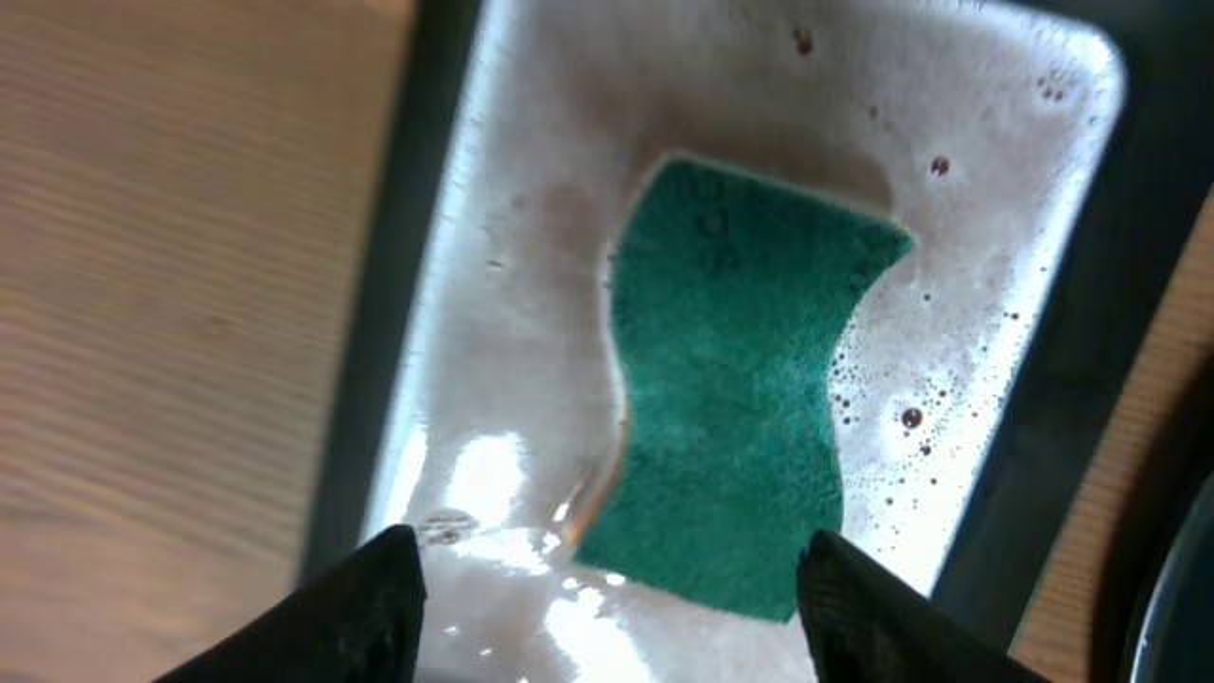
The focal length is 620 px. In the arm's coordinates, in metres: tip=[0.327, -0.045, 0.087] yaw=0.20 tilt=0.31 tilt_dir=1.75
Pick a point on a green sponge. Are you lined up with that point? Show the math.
Green sponge: at (742, 446)
Spot straight below the gripper: (607, 409)
Offset right in the image ≈ 0.038 m
Offset up in the image ≈ -0.006 m
Image right, in the arm's axes = (cos(yaw), sin(yaw)) = (cos(0.20), sin(0.20)) = (0.980, 0.199)
Image up, in the arm's axes = (-sin(yaw), cos(yaw)) = (-0.199, 0.980)
Move = offset right × image right + offset up × image up = 0.038 × (0.980, 0.199) + (-0.006) × (-0.199, 0.980) = (0.038, 0.002) m
Target = tip + move = (0.327, -0.045) + (0.038, 0.002) = (0.365, -0.043) m
Distance to move = √(0.038² + 0.002²) = 0.038 m
Lined up (within 0.02 m)? 0.038 ≥ 0.02, so no
